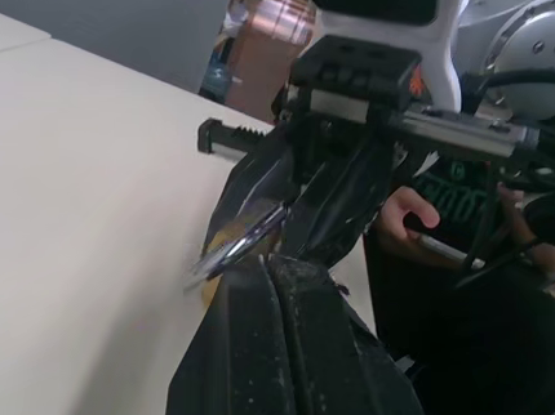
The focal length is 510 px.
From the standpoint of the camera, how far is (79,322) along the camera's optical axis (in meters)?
0.22

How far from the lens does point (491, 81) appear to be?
22.5 centimetres

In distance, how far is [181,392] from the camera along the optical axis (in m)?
0.06

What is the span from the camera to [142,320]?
0.789 ft

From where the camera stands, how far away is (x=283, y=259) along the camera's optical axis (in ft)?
0.29

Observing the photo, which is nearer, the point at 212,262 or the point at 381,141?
the point at 212,262

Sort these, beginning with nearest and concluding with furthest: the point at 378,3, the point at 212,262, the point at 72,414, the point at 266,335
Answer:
1. the point at 266,335
2. the point at 212,262
3. the point at 378,3
4. the point at 72,414

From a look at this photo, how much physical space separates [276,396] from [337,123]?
11.4 centimetres

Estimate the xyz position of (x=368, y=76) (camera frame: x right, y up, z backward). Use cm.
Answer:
(2.6, 3.8, -15.4)

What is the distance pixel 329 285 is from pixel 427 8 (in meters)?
0.10

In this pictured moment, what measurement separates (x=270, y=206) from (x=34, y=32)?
532 mm

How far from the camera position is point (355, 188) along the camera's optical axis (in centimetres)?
14.0

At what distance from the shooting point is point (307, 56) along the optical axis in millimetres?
162

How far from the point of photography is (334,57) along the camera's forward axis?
0.16m

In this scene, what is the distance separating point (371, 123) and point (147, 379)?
0.461 feet

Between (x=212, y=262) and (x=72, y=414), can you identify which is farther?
(x=72, y=414)

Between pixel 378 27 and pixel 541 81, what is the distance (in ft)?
0.39

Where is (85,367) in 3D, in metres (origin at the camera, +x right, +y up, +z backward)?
(-0.080, -0.067, -0.203)

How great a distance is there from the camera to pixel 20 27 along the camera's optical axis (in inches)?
21.22

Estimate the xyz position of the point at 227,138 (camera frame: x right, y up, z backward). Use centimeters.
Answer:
(-1.9, 2.6, -19.2)

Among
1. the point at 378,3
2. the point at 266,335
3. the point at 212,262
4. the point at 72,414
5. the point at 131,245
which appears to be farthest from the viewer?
the point at 131,245

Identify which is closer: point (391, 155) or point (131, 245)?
point (391, 155)

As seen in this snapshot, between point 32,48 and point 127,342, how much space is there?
15.76 inches
